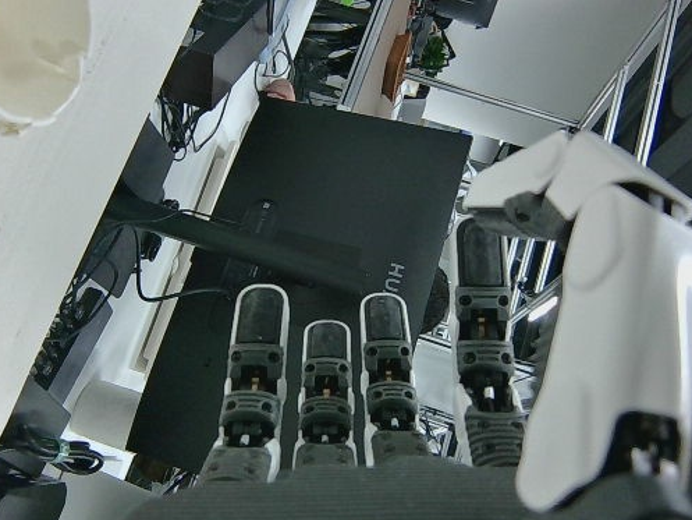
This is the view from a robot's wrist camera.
- distance camera to the point at (10, 244): 49 cm
- distance to the point at (195, 144) minus distance to the point at (272, 315): 79 cm
- measured depth of the point at (403, 211): 85 cm
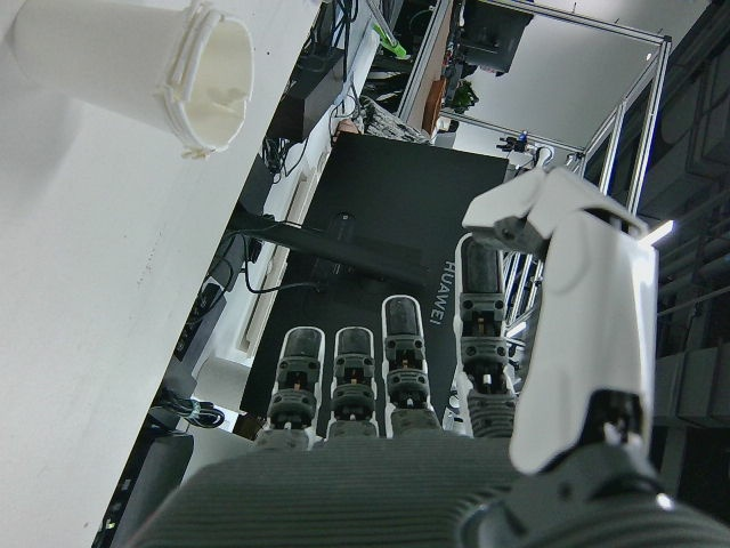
- distance camera to the point at (512, 241): 13 cm
- distance to the point at (314, 147) minus distance to the point at (394, 359): 97 cm
- measured depth of the point at (33, 379): 40 cm
